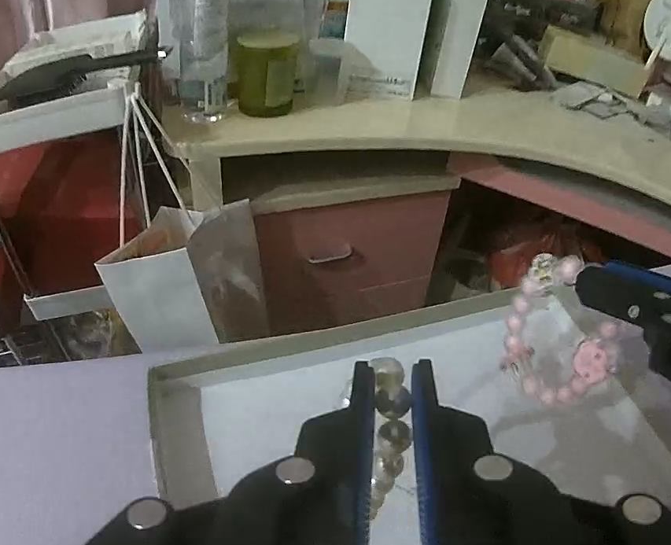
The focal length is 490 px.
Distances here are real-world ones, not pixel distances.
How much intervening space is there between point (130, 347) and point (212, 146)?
45.2 centimetres

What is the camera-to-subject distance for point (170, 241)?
0.53 m

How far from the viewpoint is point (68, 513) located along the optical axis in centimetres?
21.8

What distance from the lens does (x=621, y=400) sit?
0.29 metres

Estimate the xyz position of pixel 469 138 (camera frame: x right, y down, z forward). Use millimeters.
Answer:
(171, -175, 594)

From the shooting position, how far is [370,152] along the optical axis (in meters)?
0.69

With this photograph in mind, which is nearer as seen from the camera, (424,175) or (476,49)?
(424,175)

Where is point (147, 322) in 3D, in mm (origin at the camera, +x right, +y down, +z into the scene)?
(-227, 60, 551)

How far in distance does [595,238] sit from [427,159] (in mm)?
453

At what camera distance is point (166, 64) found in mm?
536

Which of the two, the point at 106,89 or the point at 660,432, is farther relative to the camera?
the point at 106,89

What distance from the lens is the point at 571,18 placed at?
812 millimetres

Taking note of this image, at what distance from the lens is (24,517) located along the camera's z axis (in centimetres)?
21.1

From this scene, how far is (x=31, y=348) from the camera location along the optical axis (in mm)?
617

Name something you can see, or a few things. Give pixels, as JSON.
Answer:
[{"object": "pink bead bracelet", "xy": [556, 355]}]

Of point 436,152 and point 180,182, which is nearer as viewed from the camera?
point 180,182

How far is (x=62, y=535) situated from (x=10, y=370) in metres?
0.13

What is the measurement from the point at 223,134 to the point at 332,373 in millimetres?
344
